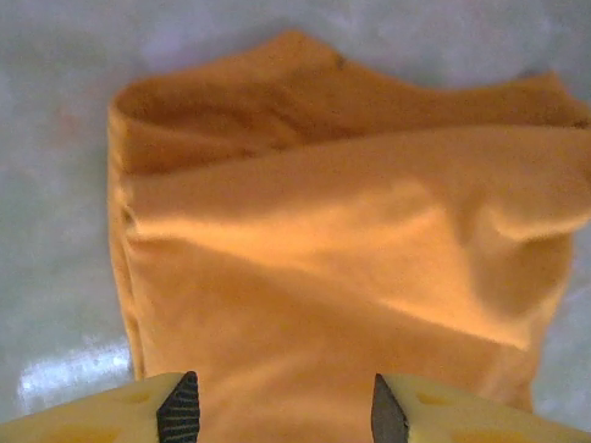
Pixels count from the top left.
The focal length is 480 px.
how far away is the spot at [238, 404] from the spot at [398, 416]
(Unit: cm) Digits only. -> 11.4
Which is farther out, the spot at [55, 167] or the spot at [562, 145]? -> spot at [562, 145]
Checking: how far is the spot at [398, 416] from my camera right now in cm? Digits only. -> 7.6
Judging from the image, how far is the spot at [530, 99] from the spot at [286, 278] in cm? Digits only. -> 15.1
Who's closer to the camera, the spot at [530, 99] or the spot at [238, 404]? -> spot at [238, 404]
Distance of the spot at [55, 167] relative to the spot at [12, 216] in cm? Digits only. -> 2.1
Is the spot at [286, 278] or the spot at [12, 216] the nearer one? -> spot at [12, 216]
